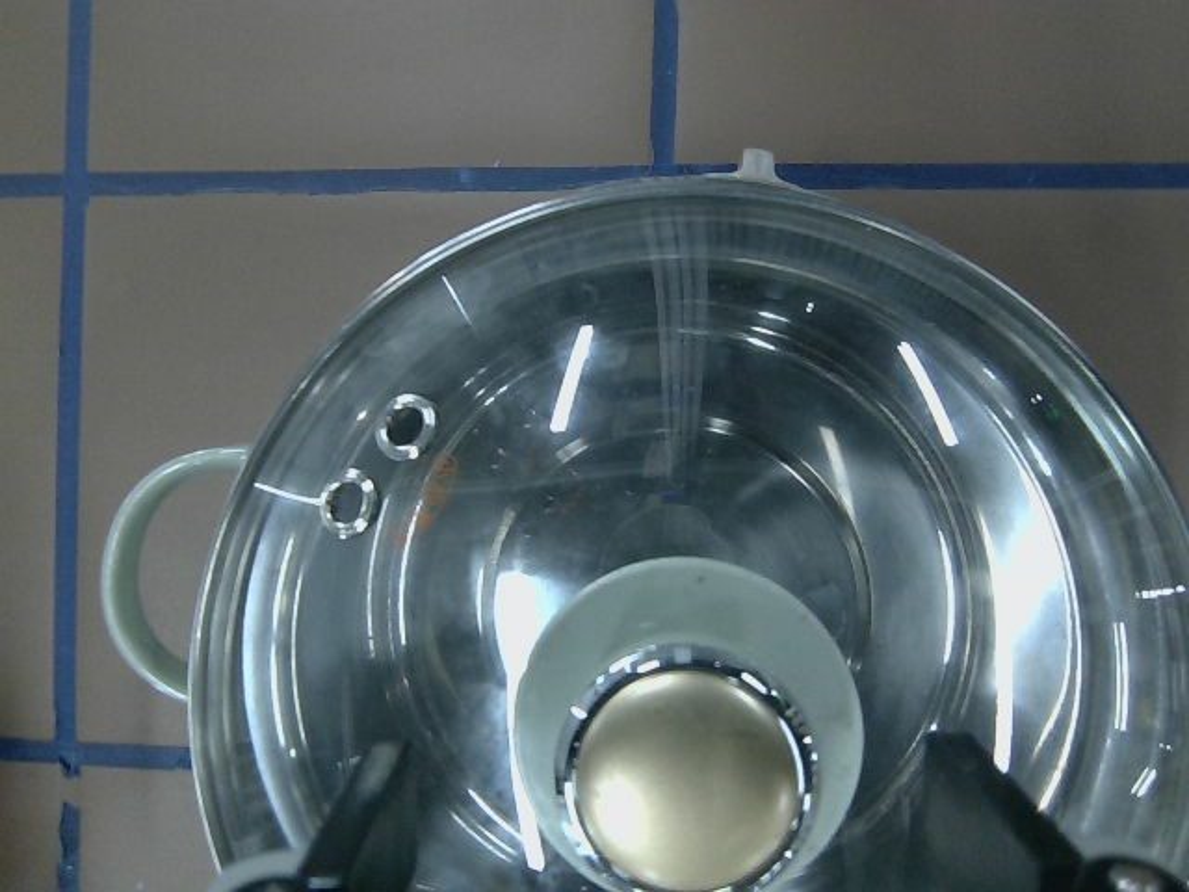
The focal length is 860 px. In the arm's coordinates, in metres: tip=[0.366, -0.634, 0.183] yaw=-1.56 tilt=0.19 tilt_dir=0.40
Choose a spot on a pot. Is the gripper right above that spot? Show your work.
Pot: at (688, 497)
Where the gripper would land: (661, 757)
Error right in the picture ~ 0.009 m
Error up in the picture ~ 0.049 m
Picture right, in the arm's axes = (cos(yaw), sin(yaw)) = (cos(-1.56), sin(-1.56)) = (0.011, -1.000)
Picture up, in the arm's axes = (-sin(yaw), cos(yaw)) = (1.000, 0.011)
Move = error right * picture right + error up * picture up = 0.009 * (0.011, -1.000) + 0.049 * (1.000, 0.011) = (0.049, -0.008) m
New position = tip + move = (0.366, -0.634) + (0.049, -0.008) = (0.415, -0.642) m
Length of the move = sqrt(0.049**2 + (-0.008)**2) = 0.050 m
Lined up (within 0.02 m)? 0.050 >= 0.02, so no
